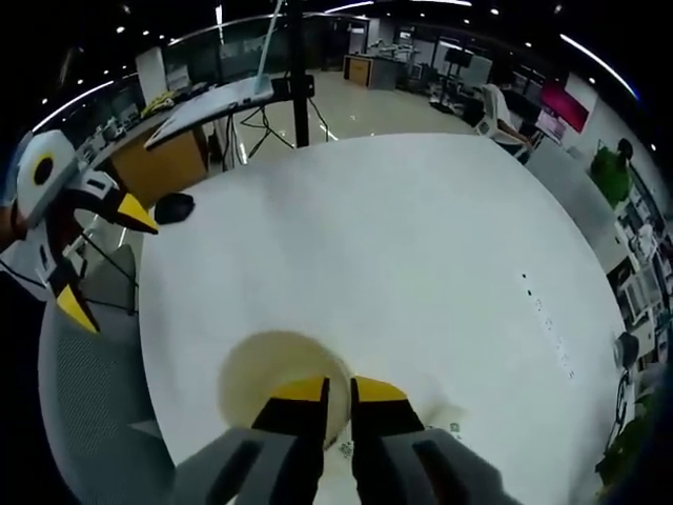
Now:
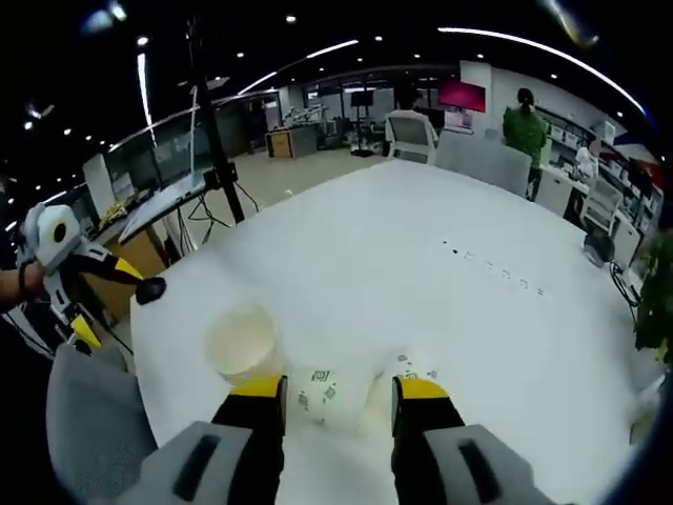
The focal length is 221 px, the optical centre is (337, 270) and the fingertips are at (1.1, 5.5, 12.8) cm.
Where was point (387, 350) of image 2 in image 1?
[432, 393]
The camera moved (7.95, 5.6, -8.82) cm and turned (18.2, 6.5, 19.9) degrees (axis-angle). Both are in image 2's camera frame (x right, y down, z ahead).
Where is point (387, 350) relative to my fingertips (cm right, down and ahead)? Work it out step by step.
Same point in image 1: (432, 393)
Lens distortion: too large to triangulate
Estimated depth ≈ 25.8 cm
Right of the camera ≈ 6.2 cm
Down from the camera ≈ 10.1 cm
From the fingertips = (right, down, depth) - fingertips = (6.2, 10.1, 25.8) - (1.1, 5.5, 12.8) = (5.1, 4.6, 13.0) cm
Between the fingers? no
